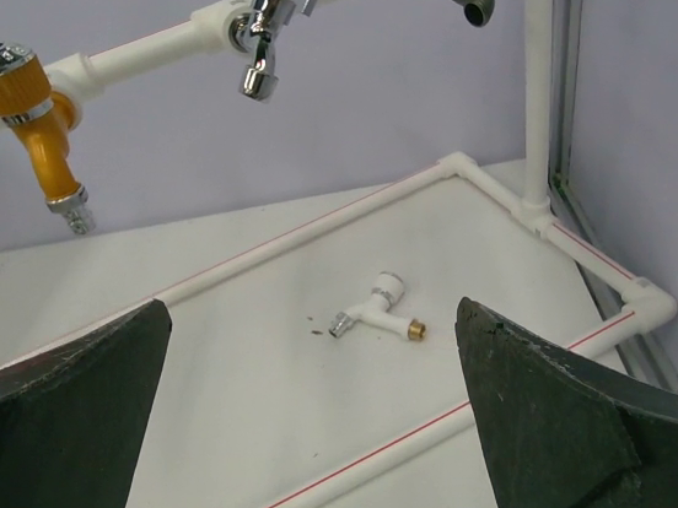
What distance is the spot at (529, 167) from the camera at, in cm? Approximately 59.7 centimetres.
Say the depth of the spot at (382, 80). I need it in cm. The depth is 73.5 centimetres.
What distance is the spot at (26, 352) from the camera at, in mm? Looks like 732 millimetres.
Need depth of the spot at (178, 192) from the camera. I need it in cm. About 88.3 centimetres.
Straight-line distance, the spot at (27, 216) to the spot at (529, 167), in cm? 92.2 centimetres or so.
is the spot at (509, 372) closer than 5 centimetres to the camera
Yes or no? No
